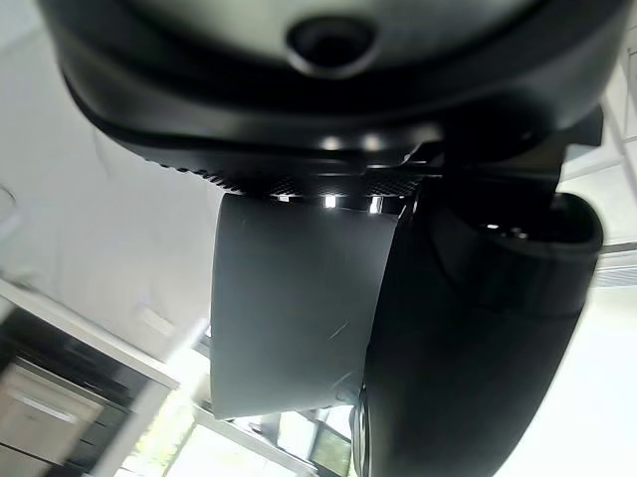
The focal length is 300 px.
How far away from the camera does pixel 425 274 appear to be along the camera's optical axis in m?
0.07

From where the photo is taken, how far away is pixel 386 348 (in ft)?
0.28

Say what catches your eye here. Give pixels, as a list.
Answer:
- cup [300,309]

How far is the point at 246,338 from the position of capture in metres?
0.10

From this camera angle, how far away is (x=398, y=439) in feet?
0.27

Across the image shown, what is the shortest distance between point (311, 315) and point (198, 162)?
0.06 m

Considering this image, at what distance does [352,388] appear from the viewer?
10.0cm

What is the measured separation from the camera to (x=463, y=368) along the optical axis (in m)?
0.07

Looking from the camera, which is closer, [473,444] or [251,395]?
[473,444]

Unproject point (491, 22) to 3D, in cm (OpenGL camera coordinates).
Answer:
(2.3, 3.3, -4.3)

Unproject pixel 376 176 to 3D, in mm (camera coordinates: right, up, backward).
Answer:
(10, 18, -71)

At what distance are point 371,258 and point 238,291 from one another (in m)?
0.05

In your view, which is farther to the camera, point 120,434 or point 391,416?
point 120,434

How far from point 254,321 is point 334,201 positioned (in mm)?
48

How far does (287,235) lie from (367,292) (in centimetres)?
3.4

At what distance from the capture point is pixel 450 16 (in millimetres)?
43

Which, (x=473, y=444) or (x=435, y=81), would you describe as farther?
(x=473, y=444)

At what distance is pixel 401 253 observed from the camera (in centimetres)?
7.4
